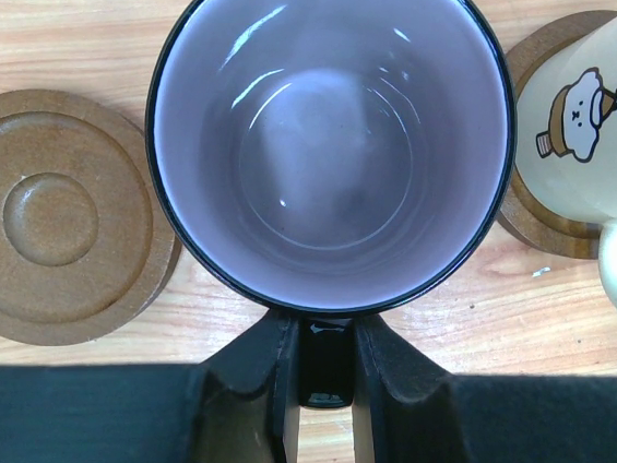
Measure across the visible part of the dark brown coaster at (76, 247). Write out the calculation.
Physical size ≈ 10.5 cm
Edge pixels: (76, 96), (76, 342)
Size in pixels = 342 - 96 = 246 px
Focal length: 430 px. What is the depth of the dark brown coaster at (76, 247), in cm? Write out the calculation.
Distance = focal length * physical size / size in pixels = 430 * 10.5 / 246 = 18.4 cm
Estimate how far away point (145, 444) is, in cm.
3.0
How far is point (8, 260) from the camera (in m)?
0.18
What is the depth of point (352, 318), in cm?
10.8
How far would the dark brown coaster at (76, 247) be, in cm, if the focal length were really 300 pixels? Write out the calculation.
Distance = focal length * physical size / size in pixels = 300 * 10.5 / 246 = 12.8 cm
